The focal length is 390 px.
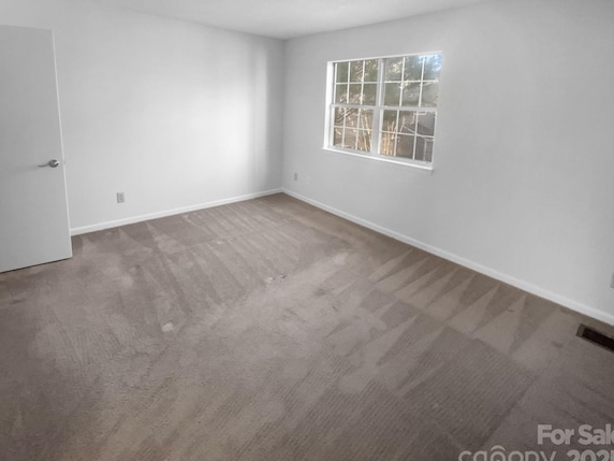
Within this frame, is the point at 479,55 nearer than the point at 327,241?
Yes

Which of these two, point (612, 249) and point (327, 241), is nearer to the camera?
point (612, 249)

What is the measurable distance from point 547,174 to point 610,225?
55 cm

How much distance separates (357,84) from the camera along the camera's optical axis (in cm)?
468

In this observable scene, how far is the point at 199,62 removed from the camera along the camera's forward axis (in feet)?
15.3

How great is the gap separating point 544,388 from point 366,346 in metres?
1.00

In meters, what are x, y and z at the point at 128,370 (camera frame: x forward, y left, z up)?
(2.18, 1.01, -0.79)

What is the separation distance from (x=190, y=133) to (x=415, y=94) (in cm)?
271

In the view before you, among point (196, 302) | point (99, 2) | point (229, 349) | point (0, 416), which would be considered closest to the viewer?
point (0, 416)

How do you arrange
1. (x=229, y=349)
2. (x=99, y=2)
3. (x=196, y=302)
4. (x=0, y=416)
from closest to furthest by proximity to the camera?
(x=0, y=416) → (x=229, y=349) → (x=196, y=302) → (x=99, y=2)

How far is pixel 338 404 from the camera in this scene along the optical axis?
1988 millimetres

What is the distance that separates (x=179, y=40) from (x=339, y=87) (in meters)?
1.97

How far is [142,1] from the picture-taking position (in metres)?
3.61

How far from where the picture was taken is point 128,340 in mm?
2450

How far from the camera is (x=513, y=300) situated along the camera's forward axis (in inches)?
122

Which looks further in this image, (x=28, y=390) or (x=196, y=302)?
(x=196, y=302)

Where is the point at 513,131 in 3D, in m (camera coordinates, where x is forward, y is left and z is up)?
(3.17, -1.69, 0.81)

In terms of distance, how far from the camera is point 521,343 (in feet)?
8.40

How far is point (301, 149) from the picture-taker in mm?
5549

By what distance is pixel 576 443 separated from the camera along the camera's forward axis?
1.82 metres

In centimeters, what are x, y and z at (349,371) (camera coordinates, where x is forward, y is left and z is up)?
(223, -24, -81)

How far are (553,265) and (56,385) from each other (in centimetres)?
349

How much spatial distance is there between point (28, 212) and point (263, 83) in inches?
132
